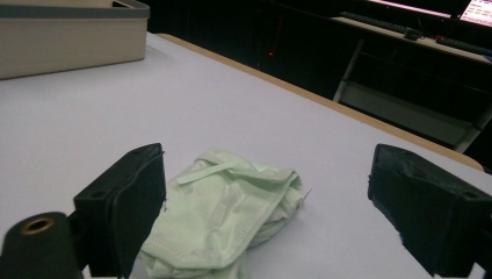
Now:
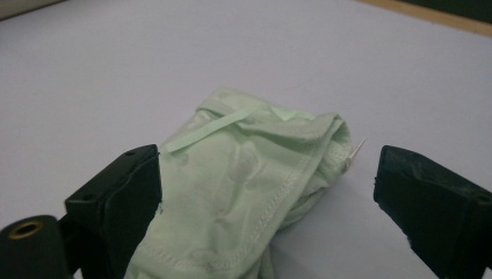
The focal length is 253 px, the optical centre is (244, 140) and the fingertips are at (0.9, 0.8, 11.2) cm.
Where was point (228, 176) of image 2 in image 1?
[221, 202]
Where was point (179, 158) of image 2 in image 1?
[185, 189]
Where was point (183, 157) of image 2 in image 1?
[189, 188]
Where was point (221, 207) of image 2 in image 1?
[215, 222]
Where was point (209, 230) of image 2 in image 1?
[206, 237]
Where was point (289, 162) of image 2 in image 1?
[262, 196]
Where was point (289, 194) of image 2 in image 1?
[262, 215]
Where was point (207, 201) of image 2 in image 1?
[205, 218]
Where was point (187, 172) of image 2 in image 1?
[191, 198]
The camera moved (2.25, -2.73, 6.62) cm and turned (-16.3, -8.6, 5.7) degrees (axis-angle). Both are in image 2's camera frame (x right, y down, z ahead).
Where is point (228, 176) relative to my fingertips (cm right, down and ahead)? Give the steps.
Same point in image 1: (221, 202)
Lens distortion: small
Without the rotation = (221, 202) rotated by (16.3, 8.6, -5.7) degrees = (262, 129)
Parallax in y = 129 − 176 = -47 px
Pixels from centre = 129 − 140 = -11 px
Depth = (focal length × move down − pixels from centre × move ahead) ÷ parallax = (253 × (-2.73) − (-11) × 6.62) ÷ (-47) = (-690.69 − (-72.82)) ÷ (-47) = -617.87 ÷ (-47) = 13.1 cm
Right of the camera = (x − centre x) × depth ÷ focal length = (228 − 244) × 13.1 ÷ 253 = -0.8 cm
Down from the camera = (y − centre y) × depth ÷ focal length = (176 − 140) × 13.1 ÷ 253 = 1.9 cm
From the fingertips = (right, down, depth) − fingertips = (-0.8, 1.9, 13.1) − (0.9, 0.8, 11.2) = (-1.7, 1.1, 1.9) cm
Between the fingers? maybe
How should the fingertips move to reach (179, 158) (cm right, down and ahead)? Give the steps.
Same point in image 1: (185, 189)
Lens distortion: small
Without the rotation = (185, 189) rotated by (16.3, 8.6, -5.7) degrees = (226, 120)
Parallax in x = 226 − 179 = 47 px
Pixels from centre = 226 − 244 = -18 px
Depth = (focal length × move right − pixels from centre × move ahead) ÷ parallax = (253 × 2.25 − (-18) × 6.62) ÷ 47 = (569.25 − (-119.16)) ÷ 47 = 688.41 ÷ 47 = 14.6 cm
Right of the camera = (x − centre x) × depth ÷ focal length = (179 − 244) × 14.6 ÷ 253 = -3.8 cm
Down from the camera = (y − centre y) × depth ÷ focal length = (158 − 140) × 14.6 ÷ 253 = 1.0 cm
From the fingertips = (right, down, depth) − fingertips = (-3.8, 1.0, 14.6) − (0.9, 0.8, 11.2) = (-4.7, 0.2, 3.4) cm
Between the fingers? no
